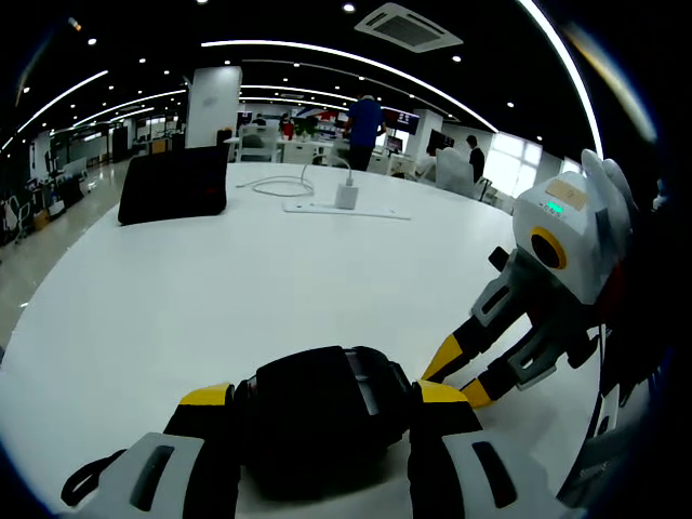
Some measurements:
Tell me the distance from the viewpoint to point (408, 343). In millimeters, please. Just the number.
205
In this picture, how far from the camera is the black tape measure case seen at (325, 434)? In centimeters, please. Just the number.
6.7
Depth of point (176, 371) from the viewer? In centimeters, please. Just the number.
13.7
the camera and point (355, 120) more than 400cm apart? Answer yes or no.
no
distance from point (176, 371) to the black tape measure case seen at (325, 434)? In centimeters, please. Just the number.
13.9
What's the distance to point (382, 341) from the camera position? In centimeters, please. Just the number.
20.3
